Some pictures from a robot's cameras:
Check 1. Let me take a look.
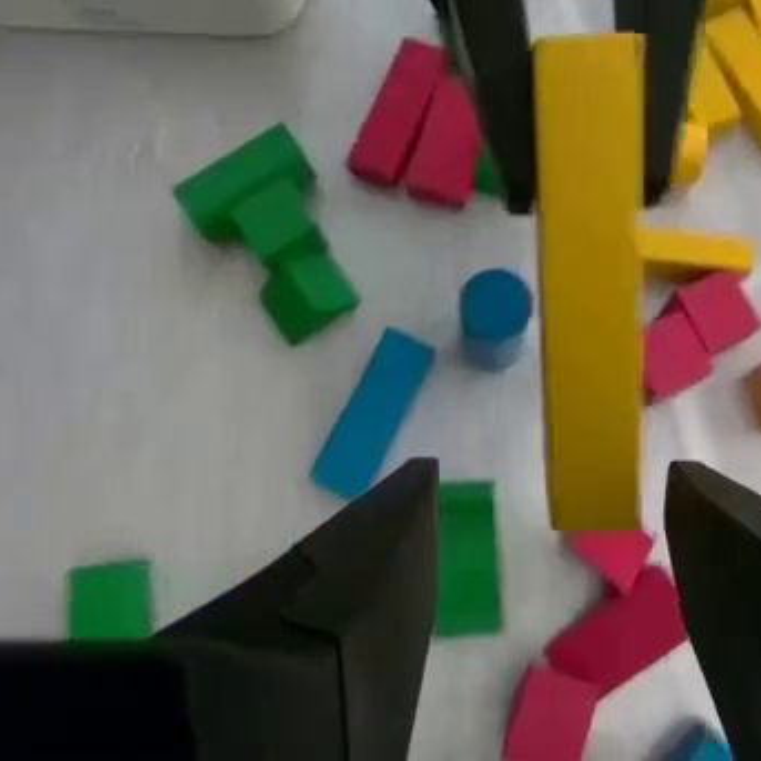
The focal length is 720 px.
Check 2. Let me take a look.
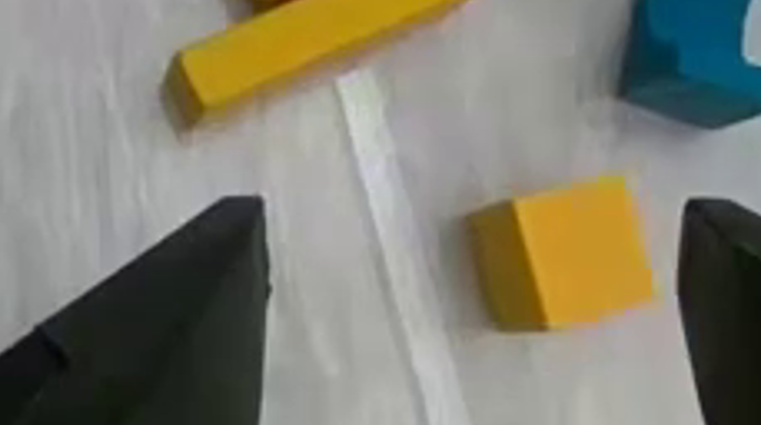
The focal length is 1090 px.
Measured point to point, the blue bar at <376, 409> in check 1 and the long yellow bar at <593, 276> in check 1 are 9 inches apart.
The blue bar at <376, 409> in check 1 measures 1 inch across.
